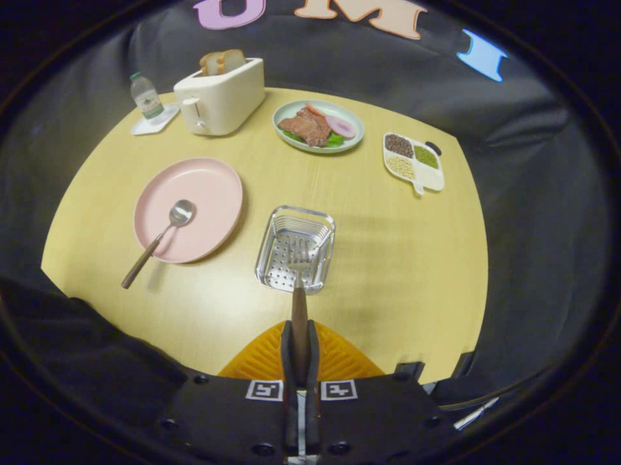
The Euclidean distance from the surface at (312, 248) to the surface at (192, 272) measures 19.5 centimetres.
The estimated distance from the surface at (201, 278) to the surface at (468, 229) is 56.1 centimetres.
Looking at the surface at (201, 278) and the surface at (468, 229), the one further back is the surface at (468, 229).
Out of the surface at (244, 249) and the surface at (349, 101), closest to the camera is the surface at (244, 249).
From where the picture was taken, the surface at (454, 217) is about 40.5 centimetres away.
